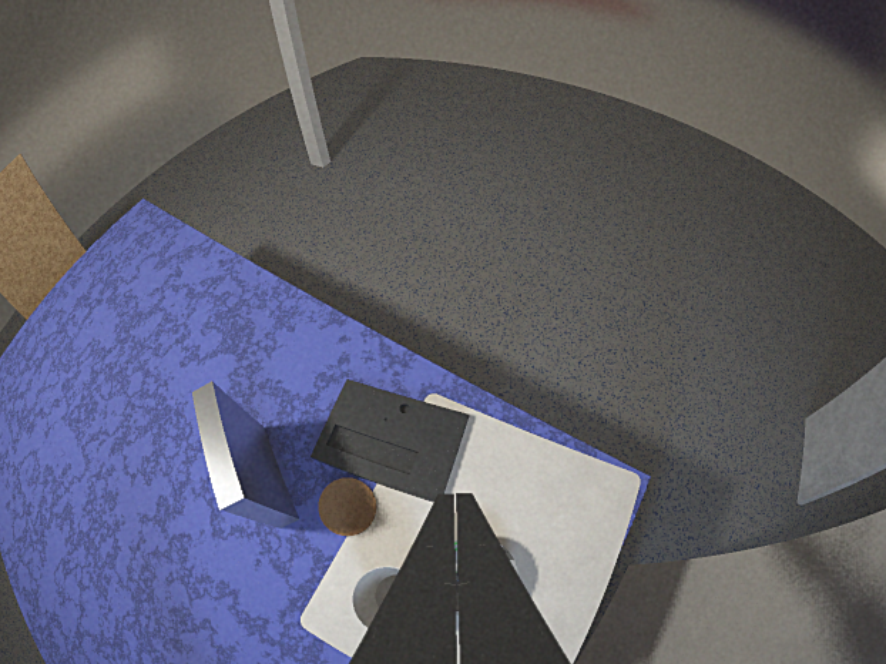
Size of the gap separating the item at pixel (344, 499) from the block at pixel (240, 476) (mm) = 33
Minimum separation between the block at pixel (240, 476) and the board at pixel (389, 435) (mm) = 59
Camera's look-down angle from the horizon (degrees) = 55
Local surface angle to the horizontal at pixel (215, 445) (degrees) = 0
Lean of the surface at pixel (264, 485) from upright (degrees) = 0
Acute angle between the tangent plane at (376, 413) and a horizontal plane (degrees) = 1
